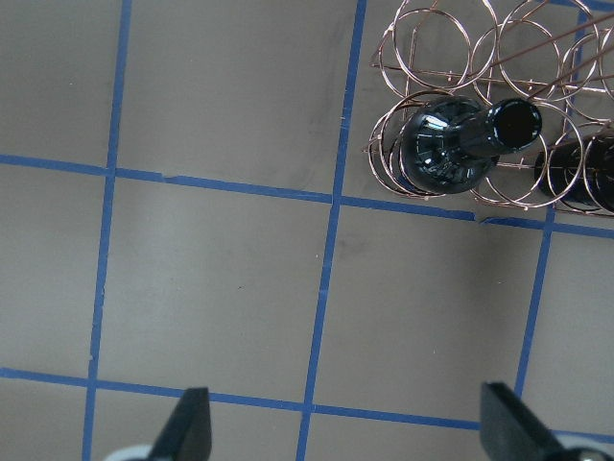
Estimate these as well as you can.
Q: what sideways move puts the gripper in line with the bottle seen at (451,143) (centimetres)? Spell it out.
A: Right: eight centimetres.
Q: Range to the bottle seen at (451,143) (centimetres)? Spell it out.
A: Twenty-nine centimetres.
